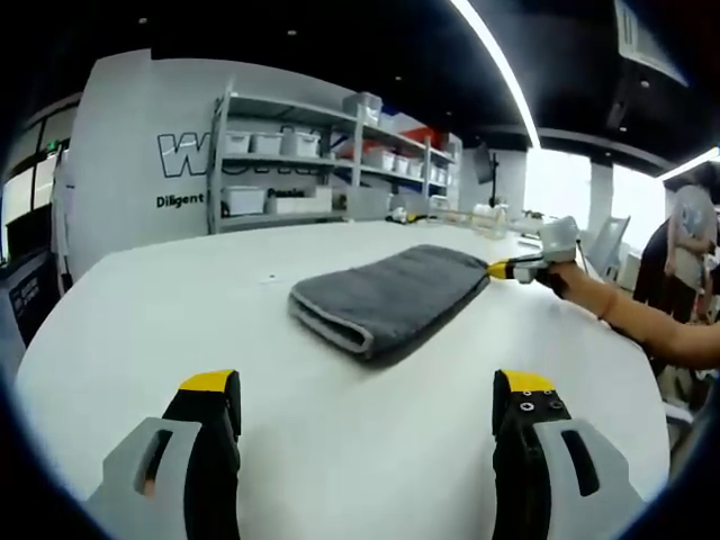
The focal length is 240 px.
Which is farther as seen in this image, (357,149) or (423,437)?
(357,149)

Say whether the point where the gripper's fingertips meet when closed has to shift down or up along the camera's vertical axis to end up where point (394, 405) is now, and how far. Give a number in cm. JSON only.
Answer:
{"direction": "down", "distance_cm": 4.6}

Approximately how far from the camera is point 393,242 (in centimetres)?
76.0

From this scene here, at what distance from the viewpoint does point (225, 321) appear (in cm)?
23.8

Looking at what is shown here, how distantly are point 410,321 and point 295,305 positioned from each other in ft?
0.425

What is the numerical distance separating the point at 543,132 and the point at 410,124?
3.447 m

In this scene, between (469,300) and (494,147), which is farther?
(494,147)

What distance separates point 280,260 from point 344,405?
40.0cm

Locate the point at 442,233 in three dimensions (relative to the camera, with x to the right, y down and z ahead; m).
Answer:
(0.360, -0.169, 1.061)

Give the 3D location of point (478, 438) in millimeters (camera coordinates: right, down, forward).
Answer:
(74, 110, 114)

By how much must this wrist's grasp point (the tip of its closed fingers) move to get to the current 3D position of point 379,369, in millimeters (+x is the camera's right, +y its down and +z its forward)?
(15, 33, 64)

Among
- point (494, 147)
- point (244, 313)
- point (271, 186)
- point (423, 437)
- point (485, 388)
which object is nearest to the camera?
point (423, 437)

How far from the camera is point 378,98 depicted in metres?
2.507

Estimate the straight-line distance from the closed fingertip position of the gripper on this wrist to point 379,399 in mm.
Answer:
55

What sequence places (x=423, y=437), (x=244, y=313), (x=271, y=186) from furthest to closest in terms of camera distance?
(x=271, y=186) > (x=244, y=313) > (x=423, y=437)

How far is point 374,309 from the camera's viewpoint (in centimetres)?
23.4

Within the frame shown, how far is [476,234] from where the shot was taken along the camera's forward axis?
112.9 centimetres

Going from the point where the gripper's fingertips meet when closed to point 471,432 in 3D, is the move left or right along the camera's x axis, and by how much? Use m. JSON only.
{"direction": "right", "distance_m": 0.073}

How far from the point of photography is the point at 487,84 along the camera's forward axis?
2642 millimetres

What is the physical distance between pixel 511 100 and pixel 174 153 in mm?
5090

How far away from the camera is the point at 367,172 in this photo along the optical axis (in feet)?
11.084

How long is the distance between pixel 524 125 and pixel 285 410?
621.5cm

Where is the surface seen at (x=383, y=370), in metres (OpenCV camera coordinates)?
(0.015, 0.084, 0.187)

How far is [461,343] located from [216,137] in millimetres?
2627

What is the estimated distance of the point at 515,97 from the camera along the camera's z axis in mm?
2102

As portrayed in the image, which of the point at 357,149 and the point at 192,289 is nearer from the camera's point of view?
the point at 192,289

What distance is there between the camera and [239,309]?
268 mm
